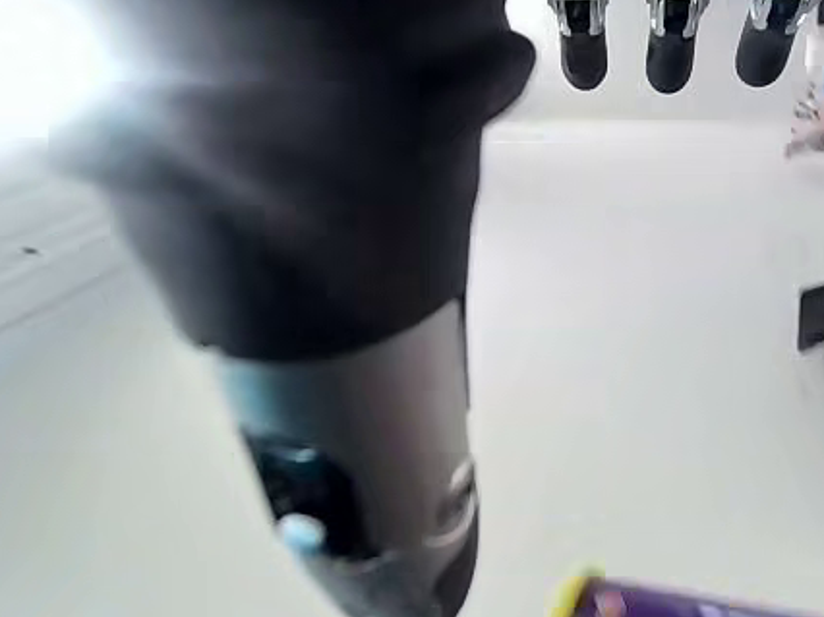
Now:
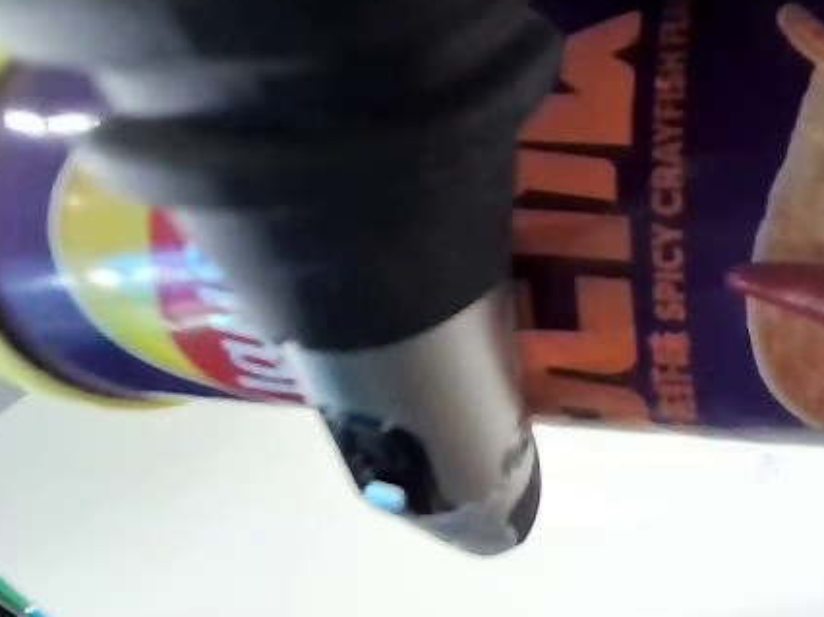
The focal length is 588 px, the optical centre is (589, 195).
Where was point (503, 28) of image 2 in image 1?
on the gripper
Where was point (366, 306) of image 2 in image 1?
on the gripper
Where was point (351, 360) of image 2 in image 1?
on the gripper
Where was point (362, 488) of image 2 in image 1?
on the gripper
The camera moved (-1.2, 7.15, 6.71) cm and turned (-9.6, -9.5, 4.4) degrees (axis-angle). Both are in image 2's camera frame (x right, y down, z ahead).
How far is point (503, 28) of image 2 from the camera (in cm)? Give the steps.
Same point in image 1: it moves with the camera, so can't triangulate
Depth by eye ≈ 5.7 cm
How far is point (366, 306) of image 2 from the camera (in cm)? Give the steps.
Same point in image 1: it moves with the camera, so can't triangulate
Depth by eye ≈ 6.2 cm
